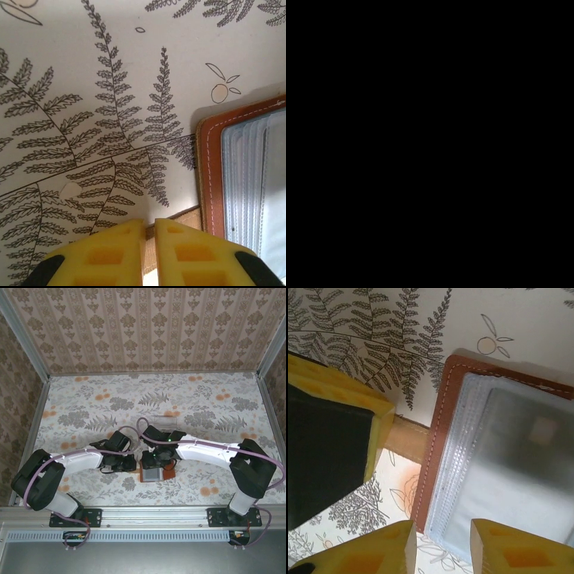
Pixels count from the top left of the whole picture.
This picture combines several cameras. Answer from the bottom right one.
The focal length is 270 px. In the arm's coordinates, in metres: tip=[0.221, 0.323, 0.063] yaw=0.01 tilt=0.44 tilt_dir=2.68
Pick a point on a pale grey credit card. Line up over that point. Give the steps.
Pale grey credit card: pixel (549, 463)
Where the gripper would land: (475, 483)
Offset right in the image ≈ 0.032 m
Offset up in the image ≈ 0.015 m
Image right, in the arm's axes = (cos(yaw), sin(yaw)) = (cos(0.01), sin(0.01)) = (1.000, 0.010)
Image up, in the arm's axes = (-sin(yaw), cos(yaw)) = (-0.010, 1.000)
Move = offset right × image right + offset up × image up = 0.032 × (1.000, 0.010) + 0.015 × (-0.010, 1.000) = (0.032, 0.015) m
Goal = tip + move = (0.221, 0.323) + (0.032, 0.015) = (0.253, 0.338) m
Length of the move = √(0.032² + 0.015²) = 0.035 m
Lined up before moving (within 0.02 m)? 0.035 ≥ 0.02, so no
